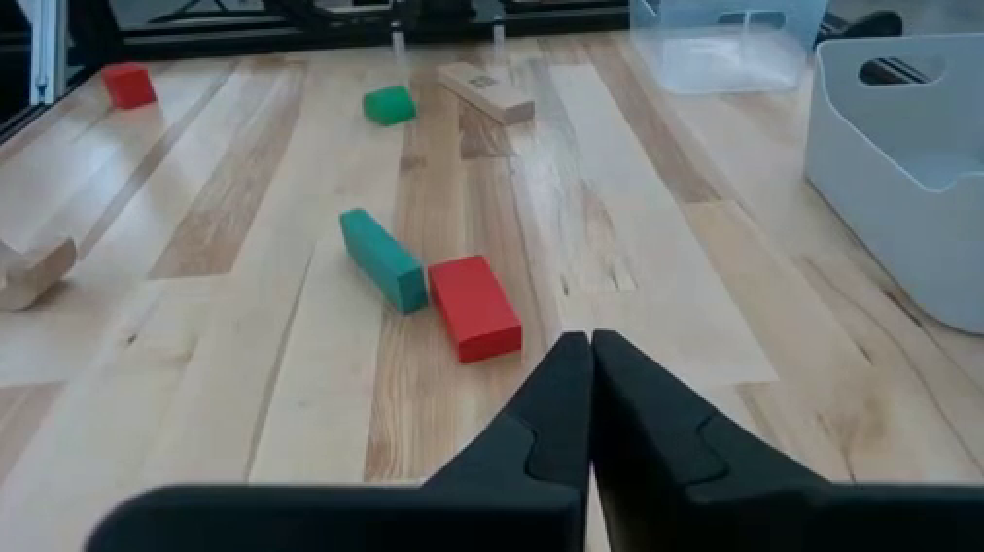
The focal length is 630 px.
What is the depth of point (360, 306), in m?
0.320
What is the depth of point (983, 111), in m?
0.412
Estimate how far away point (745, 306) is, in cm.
31.3
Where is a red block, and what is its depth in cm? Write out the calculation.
Position in the image: (467, 294)
Edges: (446, 321), (504, 294)
Size in pixels = sqrt((504 - 446)^2 + (321 - 294)^2) = 64 px
Physical size ≈ 3.1 cm
Distance = focal length * physical size / size in pixels = 630 * 3.1 / 64 = 30.5 cm
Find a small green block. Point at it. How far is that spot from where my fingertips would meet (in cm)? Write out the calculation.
Where the fingertips would meet: pixel (588, 356), depth ≈ 10.9 cm
Small green block: pixel (389, 109), depth ≈ 50.7 cm
Forward = object depth - fingertip depth = 50.7 - 10.9 = 39.8 cm
Right of the fingertips ≈ -12.3 cm
Down from the fingertips ≈ -13.3 cm
Total distance = sqrt(forward^2 + right^2 + down^2) = sqrt(39.8^2 + (-12.3)^2 + (-13.3)^2) = 43.7 cm
